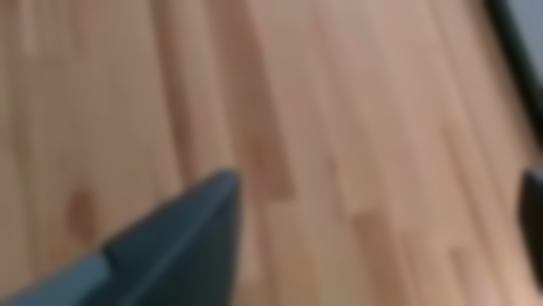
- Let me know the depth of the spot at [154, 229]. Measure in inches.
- 3.3 inches
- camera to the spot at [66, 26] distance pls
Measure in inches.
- 16.0 inches
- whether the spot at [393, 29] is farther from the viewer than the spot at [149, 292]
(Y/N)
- Y
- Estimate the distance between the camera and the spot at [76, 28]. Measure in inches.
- 16.1 inches
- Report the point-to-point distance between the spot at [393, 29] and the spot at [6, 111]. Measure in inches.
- 14.0 inches
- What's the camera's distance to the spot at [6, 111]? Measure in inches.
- 14.6 inches
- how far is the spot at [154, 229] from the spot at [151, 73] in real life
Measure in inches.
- 13.9 inches
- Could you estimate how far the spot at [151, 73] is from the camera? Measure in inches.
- 16.7 inches
